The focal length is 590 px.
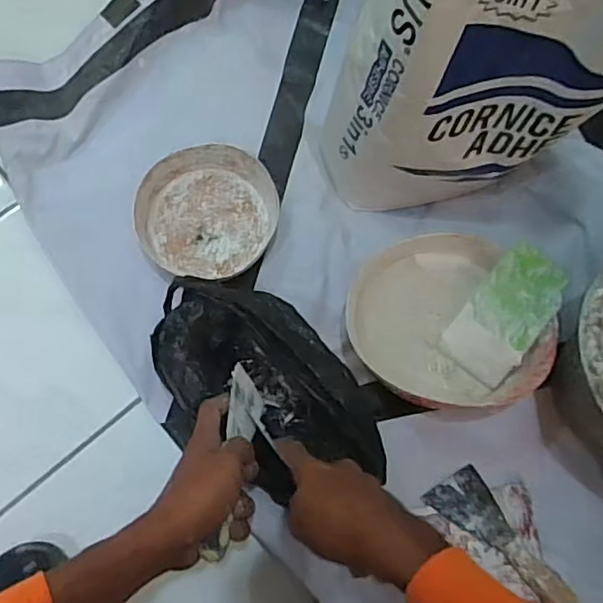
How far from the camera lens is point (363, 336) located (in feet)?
2.324

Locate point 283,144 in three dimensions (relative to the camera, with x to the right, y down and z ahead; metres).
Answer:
(-0.028, -0.199, 0.773)

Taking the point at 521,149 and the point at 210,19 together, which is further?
the point at 210,19

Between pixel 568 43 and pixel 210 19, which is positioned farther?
pixel 210 19

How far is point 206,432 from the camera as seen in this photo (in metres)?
0.514

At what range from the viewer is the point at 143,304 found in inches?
27.64

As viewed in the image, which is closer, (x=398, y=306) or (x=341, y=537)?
(x=341, y=537)

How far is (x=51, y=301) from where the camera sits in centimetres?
68.2

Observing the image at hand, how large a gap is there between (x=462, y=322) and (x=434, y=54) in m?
0.298

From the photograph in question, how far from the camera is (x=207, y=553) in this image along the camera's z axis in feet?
1.515

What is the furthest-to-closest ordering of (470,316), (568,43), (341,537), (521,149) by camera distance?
(470,316)
(521,149)
(568,43)
(341,537)

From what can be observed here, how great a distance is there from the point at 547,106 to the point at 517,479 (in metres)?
0.389

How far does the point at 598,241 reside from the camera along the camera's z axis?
764 millimetres

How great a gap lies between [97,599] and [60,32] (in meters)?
0.750

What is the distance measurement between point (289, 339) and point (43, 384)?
30.4 centimetres

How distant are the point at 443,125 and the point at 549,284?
0.208 metres

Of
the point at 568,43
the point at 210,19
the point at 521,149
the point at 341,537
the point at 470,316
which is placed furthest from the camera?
the point at 210,19

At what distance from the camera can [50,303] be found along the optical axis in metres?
0.681

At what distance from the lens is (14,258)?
0.681 m

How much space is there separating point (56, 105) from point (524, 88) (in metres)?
0.544

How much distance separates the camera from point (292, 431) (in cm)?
67.1

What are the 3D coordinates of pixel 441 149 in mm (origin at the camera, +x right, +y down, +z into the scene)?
(136, -153, 634)

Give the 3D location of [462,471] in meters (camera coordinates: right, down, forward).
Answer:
(0.174, 0.193, 0.693)
